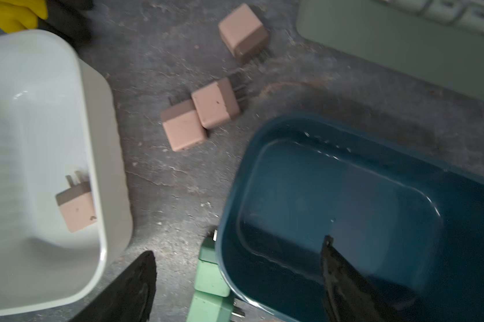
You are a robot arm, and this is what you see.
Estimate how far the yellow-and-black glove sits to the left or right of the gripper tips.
Just about 10.6 inches to the left.
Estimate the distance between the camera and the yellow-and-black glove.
Somewhere near 9.4 inches.
